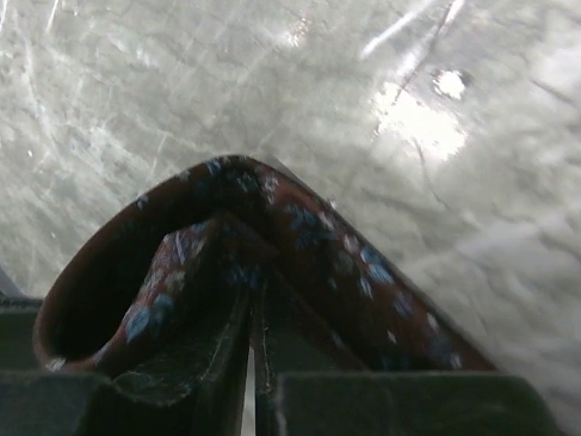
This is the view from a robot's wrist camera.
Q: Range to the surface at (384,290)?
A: 127 millimeters
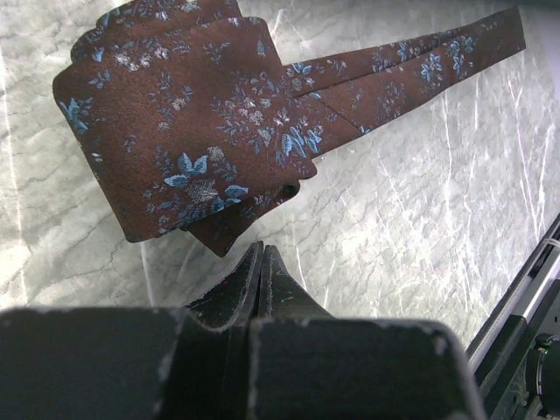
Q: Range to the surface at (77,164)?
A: 129 millimeters
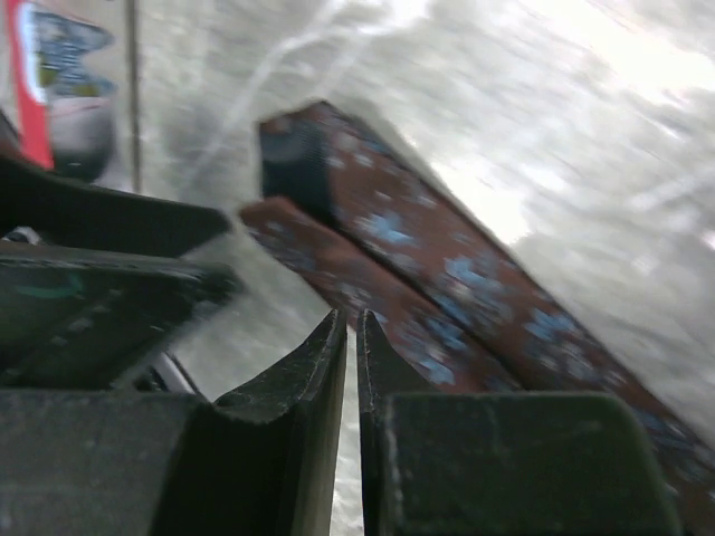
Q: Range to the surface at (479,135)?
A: 148 millimeters
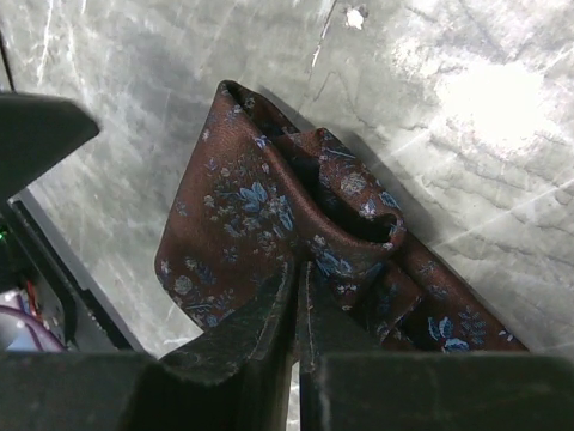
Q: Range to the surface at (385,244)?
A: 120 millimeters
